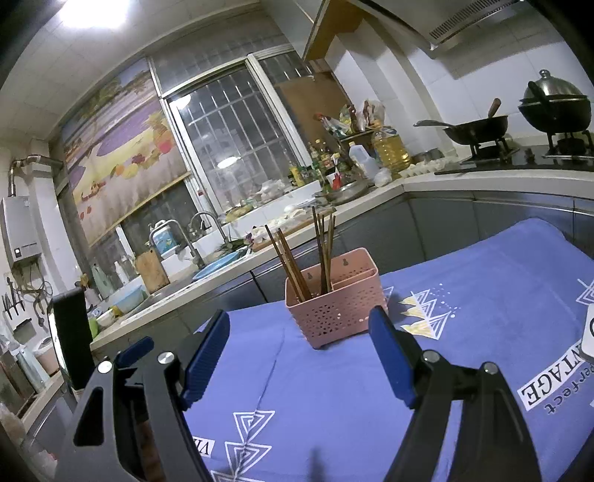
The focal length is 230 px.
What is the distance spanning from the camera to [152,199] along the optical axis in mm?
1305

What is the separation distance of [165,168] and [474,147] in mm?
1761

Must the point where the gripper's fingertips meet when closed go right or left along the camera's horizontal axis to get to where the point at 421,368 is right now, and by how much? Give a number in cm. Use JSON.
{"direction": "right", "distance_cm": 4.5}

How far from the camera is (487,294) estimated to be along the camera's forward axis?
0.292m

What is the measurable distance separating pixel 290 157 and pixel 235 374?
4.826 feet

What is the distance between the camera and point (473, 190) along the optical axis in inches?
21.13

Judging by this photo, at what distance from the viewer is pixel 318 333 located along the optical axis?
39.0cm

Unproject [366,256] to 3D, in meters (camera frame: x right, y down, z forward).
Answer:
(0.127, 0.005, 0.418)

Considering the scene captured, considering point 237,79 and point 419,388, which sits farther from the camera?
point 237,79

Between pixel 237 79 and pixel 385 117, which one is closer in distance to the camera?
pixel 385 117

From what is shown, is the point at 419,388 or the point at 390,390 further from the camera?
the point at 390,390

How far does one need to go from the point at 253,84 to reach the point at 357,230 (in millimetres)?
1456

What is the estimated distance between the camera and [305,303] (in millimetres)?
366

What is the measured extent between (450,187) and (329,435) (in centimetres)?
78.8

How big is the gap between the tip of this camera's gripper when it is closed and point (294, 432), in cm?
24.1

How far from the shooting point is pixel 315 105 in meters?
1.361

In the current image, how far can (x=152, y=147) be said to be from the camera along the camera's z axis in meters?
1.221

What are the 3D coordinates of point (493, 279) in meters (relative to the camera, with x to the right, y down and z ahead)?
(0.363, 0.047, 0.311)

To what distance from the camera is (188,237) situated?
1229mm

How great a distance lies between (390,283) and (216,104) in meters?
1.728

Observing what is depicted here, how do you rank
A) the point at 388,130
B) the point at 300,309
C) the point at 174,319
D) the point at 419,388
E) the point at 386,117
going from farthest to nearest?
the point at 386,117 > the point at 388,130 > the point at 174,319 > the point at 300,309 > the point at 419,388

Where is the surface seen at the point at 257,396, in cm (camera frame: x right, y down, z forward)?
(-7.3, 24.8, 33.9)

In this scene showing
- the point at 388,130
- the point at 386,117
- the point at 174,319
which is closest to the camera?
the point at 174,319

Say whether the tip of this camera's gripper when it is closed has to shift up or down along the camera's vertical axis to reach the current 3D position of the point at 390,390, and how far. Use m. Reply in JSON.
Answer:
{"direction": "down", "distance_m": 0.147}

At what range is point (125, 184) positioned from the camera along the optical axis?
122.3 cm

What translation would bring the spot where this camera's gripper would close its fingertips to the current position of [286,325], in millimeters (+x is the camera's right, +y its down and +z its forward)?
(-31, 132, 393)

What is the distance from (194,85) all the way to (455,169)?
180.7cm
